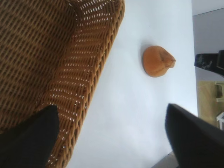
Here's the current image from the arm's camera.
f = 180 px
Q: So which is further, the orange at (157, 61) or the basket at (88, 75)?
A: The orange.
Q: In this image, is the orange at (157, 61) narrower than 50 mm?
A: No.
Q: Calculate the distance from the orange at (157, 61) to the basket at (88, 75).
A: 251 mm.
